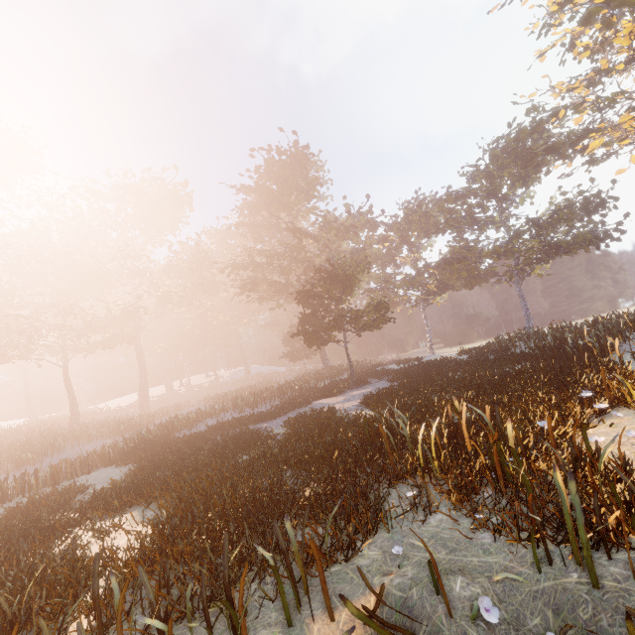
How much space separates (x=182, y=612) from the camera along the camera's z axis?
4059 mm

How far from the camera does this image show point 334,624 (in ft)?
11.3

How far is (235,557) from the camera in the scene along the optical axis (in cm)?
498

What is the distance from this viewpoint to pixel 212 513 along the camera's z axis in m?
6.39

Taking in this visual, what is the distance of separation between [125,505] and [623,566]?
10.5 meters

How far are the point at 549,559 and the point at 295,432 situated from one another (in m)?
9.63

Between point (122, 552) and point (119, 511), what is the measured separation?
8.47 ft

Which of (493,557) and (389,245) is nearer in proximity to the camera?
(493,557)

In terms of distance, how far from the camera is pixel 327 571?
13.9 ft

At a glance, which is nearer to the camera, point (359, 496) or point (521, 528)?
point (521, 528)

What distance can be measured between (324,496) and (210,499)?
254cm

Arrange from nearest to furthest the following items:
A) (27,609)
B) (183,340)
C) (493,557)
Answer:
(493,557) → (27,609) → (183,340)

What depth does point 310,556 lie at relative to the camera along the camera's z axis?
14.7 ft

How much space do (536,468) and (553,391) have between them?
14.6 feet

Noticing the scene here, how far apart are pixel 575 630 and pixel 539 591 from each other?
36cm

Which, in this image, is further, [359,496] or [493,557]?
[359,496]

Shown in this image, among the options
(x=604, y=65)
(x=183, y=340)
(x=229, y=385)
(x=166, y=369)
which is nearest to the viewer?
(x=604, y=65)

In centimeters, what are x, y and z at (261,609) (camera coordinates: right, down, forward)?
(-69, 359, 391)

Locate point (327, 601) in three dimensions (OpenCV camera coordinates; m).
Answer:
(0.11, 3.11, 3.48)

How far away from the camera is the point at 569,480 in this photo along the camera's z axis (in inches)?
134

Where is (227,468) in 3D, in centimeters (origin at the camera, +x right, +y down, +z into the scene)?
(-255, 430, 903)

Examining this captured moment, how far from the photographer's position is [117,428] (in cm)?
3053

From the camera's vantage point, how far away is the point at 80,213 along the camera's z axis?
40344mm
